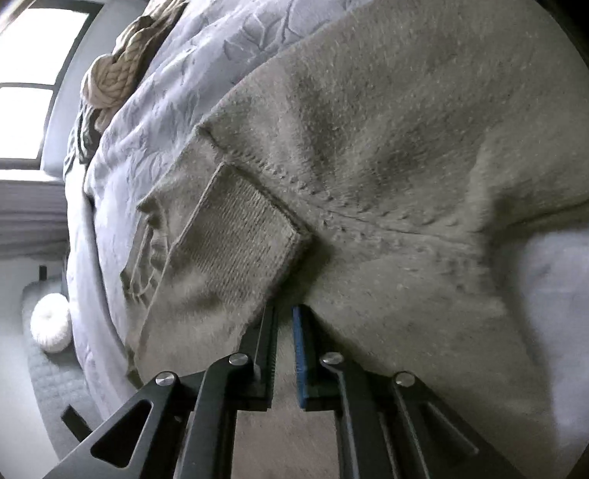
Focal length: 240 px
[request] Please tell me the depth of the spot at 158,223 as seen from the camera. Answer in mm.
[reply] 184 millimetres
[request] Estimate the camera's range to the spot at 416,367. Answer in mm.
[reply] 76 millimetres
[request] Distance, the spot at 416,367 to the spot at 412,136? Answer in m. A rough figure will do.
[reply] 0.09 metres
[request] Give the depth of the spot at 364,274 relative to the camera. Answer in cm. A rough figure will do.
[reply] 9 centimetres
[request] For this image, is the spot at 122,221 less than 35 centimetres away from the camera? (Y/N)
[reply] Y
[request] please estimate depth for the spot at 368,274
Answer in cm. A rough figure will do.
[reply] 9 centimetres
